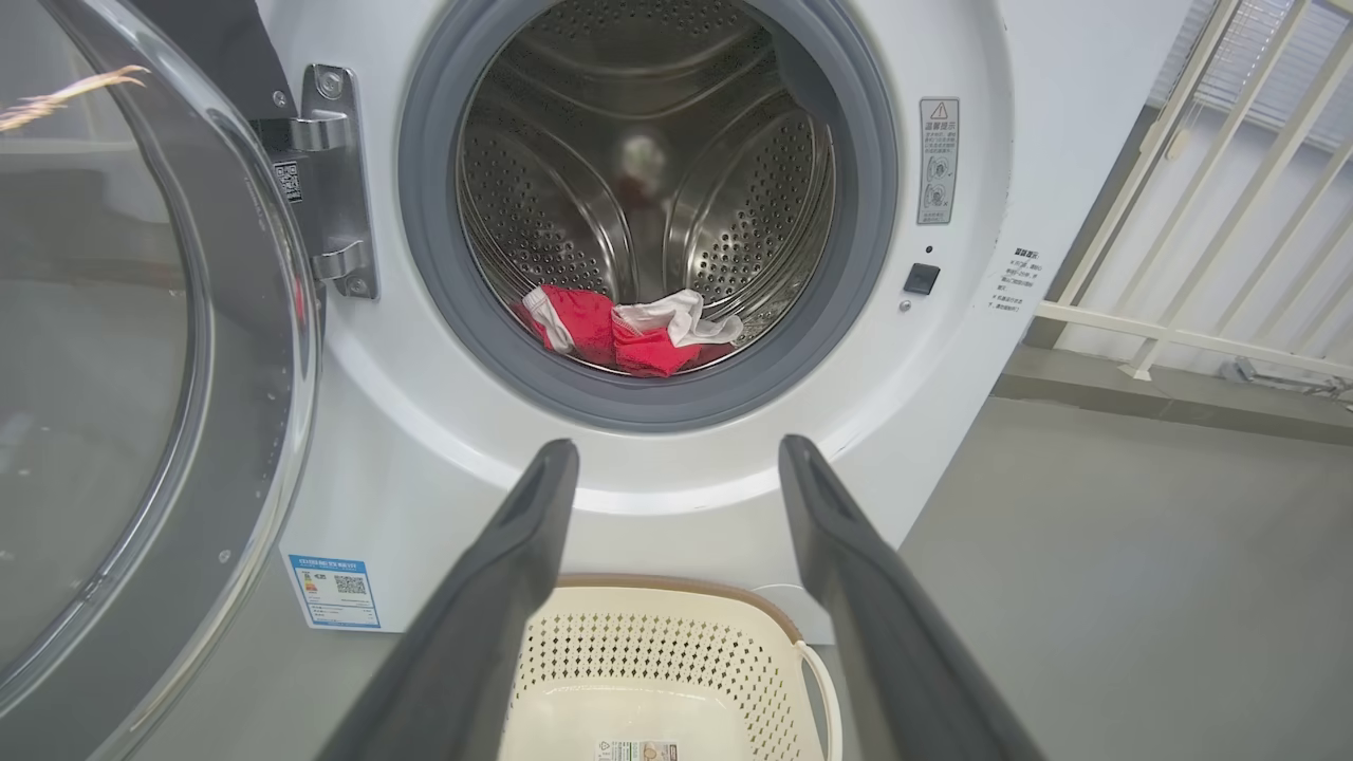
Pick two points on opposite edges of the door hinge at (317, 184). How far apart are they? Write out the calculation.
True size ~ 11.1 cm
Endpoints: (305, 72), (329, 281)
Size in the image = sqrt((329 - 305)**2 + (281 - 72)**2) = 210 px
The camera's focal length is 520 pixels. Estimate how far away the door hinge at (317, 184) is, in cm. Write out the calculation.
Distance from the camera = focal length * true size / size in the image = 520 * 11.1 / 210 = 27.5 cm
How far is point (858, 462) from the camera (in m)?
0.460
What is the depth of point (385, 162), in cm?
30.0
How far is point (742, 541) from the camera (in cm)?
51.5
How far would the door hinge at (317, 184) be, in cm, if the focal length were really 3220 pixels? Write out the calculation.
Distance from the camera = focal length * true size / size in the image = 3220 * 11.1 / 210 = 170.2 cm
